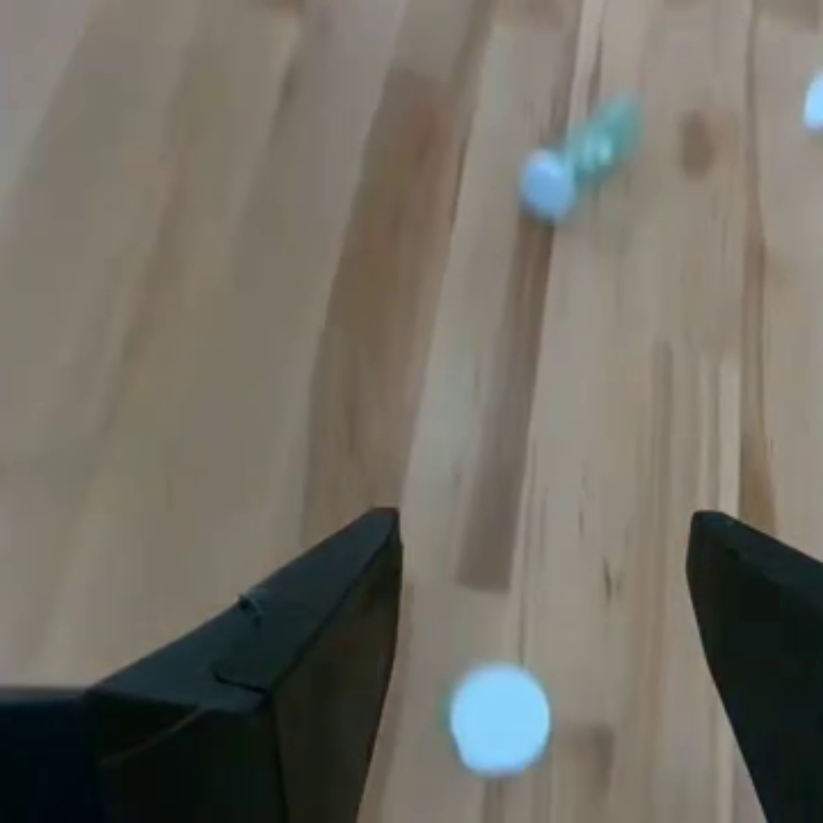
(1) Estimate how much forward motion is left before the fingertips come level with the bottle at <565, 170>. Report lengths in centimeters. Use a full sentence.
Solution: Looking down the gripper's axis, the fingertips are behind the bottle at <565, 170> by 22.6 cm.
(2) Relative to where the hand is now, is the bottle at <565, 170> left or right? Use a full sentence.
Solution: In this image, the bottle at <565, 170> sits on the gripper's right.
